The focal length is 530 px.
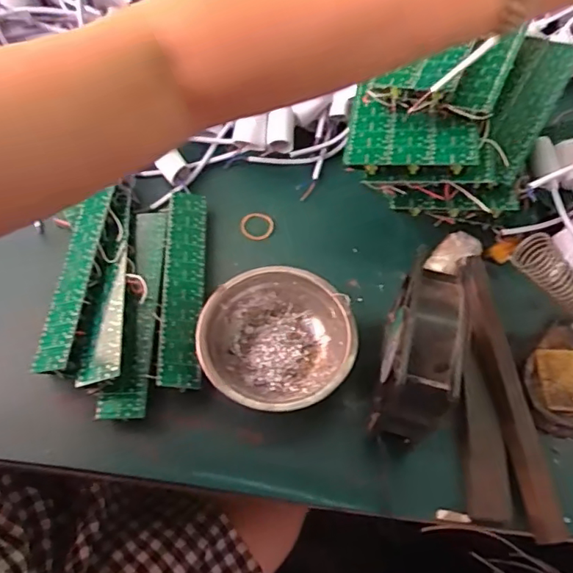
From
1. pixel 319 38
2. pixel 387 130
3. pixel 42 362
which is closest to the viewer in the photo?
pixel 319 38

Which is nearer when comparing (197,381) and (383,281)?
(197,381)

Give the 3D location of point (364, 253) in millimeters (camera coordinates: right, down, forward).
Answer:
(77, -33, 526)

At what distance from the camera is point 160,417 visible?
0.437 metres

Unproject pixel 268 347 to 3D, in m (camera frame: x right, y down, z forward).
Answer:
(-0.016, 0.055, 0.468)

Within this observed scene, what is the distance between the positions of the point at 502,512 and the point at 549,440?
83 millimetres

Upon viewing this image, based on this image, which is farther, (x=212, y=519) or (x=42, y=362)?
(x=212, y=519)

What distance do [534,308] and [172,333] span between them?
335 millimetres

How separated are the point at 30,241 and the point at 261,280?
0.769 ft

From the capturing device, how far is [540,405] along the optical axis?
17.44 inches

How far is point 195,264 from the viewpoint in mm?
496

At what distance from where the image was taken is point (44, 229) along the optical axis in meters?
0.515

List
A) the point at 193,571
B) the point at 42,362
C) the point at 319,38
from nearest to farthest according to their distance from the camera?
the point at 319,38, the point at 42,362, the point at 193,571

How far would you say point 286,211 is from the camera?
54.5 centimetres

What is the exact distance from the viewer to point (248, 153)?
1.877ft

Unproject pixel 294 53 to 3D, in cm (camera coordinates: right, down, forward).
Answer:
(0.5, -12.5, 28.2)

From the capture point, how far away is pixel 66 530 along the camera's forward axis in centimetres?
55.2

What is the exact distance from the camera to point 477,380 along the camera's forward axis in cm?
44.6

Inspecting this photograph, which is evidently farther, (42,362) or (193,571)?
(193,571)

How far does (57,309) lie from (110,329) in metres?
0.051

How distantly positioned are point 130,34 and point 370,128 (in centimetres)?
26.6

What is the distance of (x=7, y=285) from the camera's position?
505 mm

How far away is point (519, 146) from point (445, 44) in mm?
214
